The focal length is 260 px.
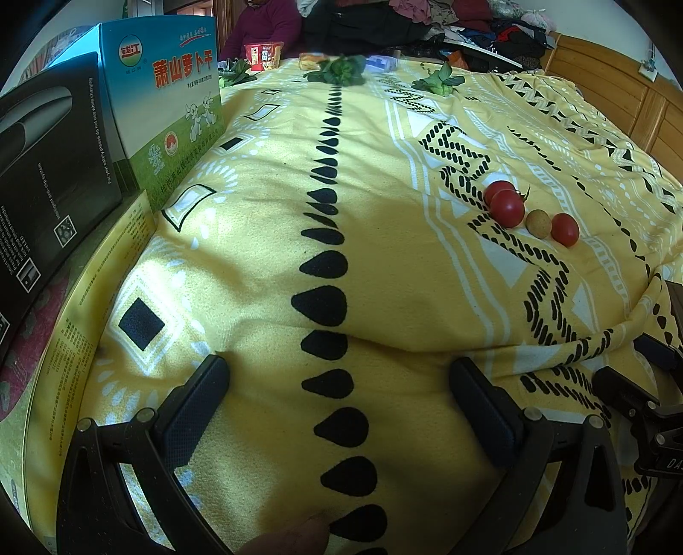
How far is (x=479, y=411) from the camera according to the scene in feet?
0.23

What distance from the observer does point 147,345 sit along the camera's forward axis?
0.09 m

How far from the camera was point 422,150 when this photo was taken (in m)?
0.22

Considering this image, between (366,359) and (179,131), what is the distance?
21.8 centimetres

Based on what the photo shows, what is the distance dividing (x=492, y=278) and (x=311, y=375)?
0.308 ft

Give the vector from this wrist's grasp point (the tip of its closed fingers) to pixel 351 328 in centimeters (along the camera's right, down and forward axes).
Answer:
(0.4, -2.0, -4.2)

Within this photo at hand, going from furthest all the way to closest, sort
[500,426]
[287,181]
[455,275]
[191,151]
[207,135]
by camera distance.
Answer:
1. [207,135]
2. [191,151]
3. [287,181]
4. [455,275]
5. [500,426]

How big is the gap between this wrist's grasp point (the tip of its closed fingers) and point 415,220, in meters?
0.09

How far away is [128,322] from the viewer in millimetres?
88

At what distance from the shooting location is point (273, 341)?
9.0 cm

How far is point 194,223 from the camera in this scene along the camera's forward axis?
5.00 inches

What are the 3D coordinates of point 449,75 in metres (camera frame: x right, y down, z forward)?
(0.254, -0.490, 0.431)

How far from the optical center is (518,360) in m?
0.09

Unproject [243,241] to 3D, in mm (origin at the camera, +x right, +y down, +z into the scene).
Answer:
(-44, -20, 113)

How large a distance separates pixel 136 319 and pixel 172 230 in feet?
0.22

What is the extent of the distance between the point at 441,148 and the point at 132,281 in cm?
27.4

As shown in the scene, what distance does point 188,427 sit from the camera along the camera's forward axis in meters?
0.06

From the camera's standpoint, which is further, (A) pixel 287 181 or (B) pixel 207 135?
(B) pixel 207 135

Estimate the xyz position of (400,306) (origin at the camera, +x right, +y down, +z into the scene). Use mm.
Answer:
(22, 8, 96)

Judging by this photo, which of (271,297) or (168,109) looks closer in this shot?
(271,297)

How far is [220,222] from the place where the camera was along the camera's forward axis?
0.398 feet

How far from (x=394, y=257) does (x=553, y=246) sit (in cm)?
14.3

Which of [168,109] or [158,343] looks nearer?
[158,343]

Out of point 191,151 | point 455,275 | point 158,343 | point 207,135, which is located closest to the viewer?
point 158,343

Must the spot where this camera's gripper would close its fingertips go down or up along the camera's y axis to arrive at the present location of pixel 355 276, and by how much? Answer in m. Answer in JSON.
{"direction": "up", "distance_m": 0.038}

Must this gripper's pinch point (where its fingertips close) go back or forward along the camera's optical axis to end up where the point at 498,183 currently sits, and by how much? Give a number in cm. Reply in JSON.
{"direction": "forward", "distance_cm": 4.4}

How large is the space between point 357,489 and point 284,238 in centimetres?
9.9
